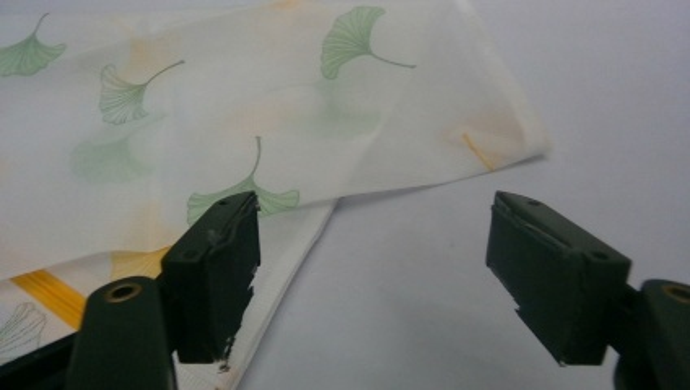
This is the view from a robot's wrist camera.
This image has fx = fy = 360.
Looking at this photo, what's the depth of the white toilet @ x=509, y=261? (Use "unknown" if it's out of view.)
unknown
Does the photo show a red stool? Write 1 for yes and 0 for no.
0
